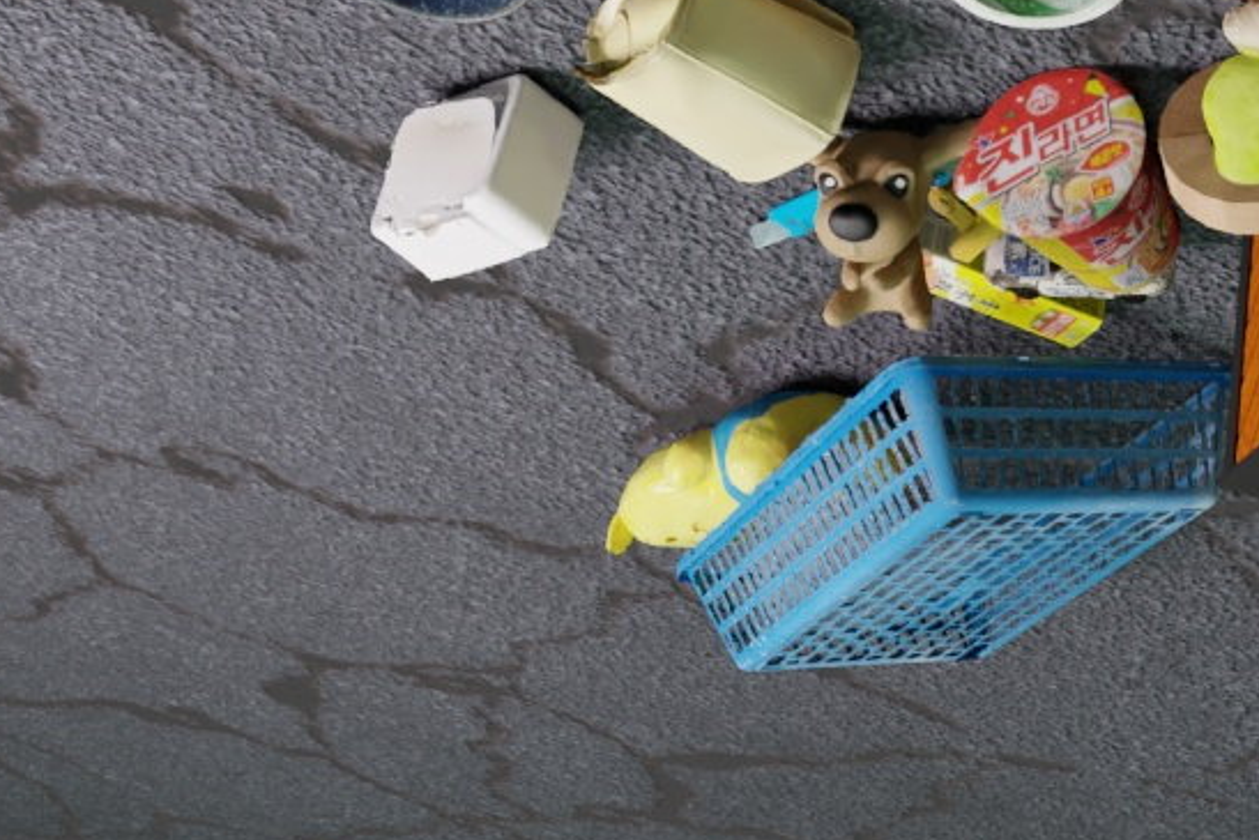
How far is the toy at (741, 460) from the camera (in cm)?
149.0
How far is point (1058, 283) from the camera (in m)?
1.204
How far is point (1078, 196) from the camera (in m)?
1.094
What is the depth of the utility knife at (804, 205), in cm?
124.6
